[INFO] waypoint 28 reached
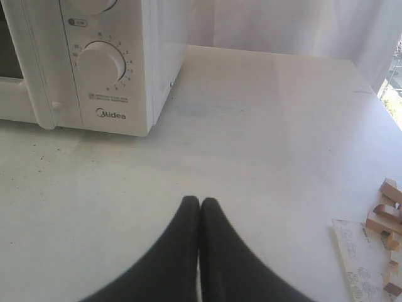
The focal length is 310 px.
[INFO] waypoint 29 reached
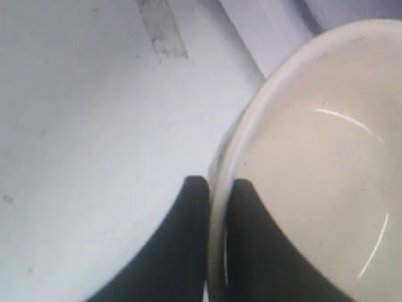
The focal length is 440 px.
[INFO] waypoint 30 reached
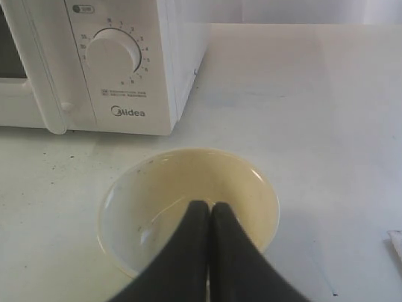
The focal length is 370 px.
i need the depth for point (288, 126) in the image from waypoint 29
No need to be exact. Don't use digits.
Sixteen centimetres.
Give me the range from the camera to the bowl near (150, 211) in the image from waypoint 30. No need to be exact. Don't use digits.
Thirty-two centimetres.
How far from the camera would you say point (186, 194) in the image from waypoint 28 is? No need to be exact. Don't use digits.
Thirty-four centimetres.
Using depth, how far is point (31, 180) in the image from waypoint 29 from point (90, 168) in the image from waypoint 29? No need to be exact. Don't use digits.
Three centimetres.
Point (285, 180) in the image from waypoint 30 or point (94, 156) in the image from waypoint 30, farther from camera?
Point (94, 156) in the image from waypoint 30.
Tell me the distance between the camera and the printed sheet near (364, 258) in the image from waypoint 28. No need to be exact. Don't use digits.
Twenty-eight centimetres.
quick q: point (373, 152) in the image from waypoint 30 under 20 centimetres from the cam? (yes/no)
No.
